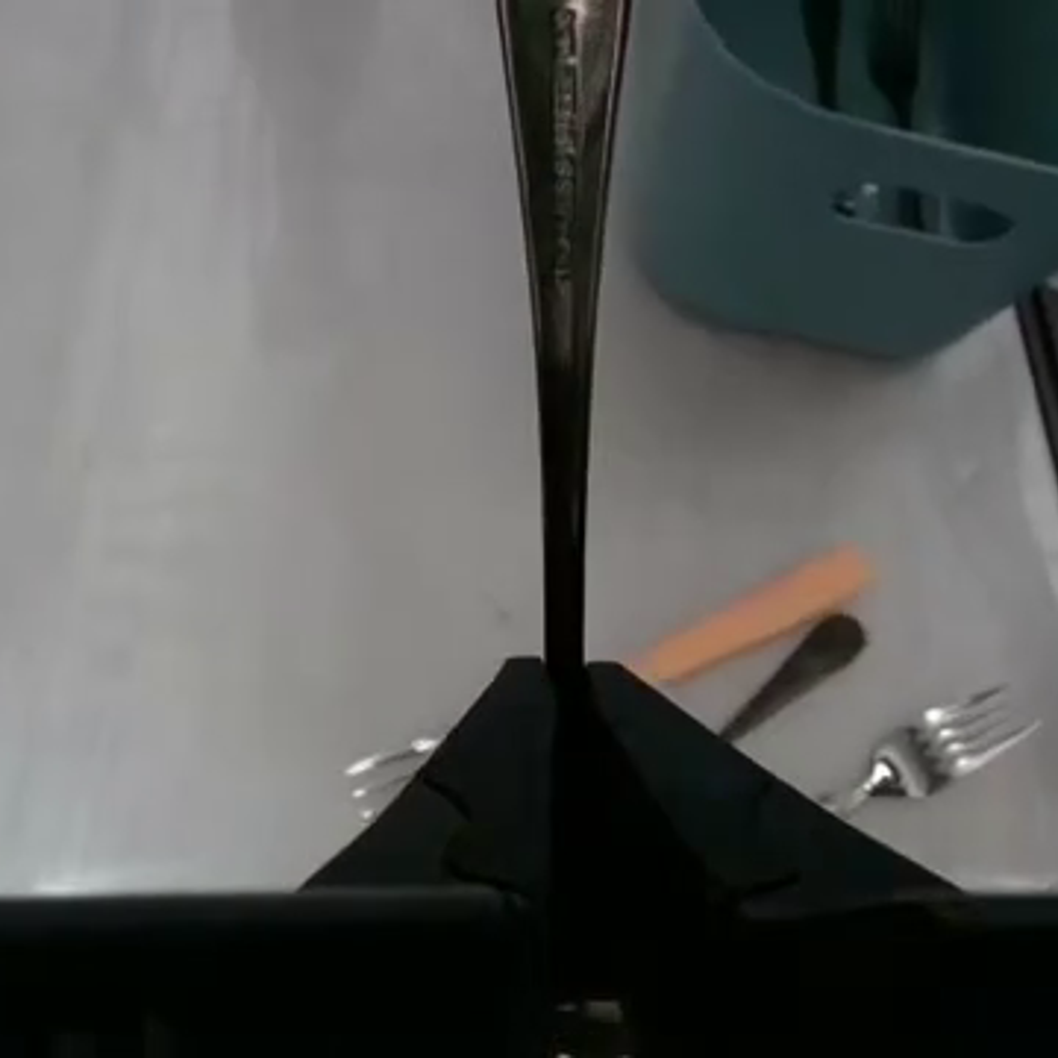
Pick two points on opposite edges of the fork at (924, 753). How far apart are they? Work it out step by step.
Actual size: about 2.6 cm
Endpoints: (908, 723), (943, 788)
Size in pixels = sqrt((943 - 908)^2 + (788 - 723)^2) = 74 px
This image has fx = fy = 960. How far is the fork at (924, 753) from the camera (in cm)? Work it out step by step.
Depth = focal length * actual size / size in pixels = 960 * 2.6 / 74 = 33.7 cm
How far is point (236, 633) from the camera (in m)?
0.322
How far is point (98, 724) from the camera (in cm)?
30.1
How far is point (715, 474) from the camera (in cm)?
38.7
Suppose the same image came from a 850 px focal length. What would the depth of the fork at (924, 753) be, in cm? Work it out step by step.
Depth = focal length * actual size / size in pixels = 850 * 2.6 / 74 = 29.9 cm
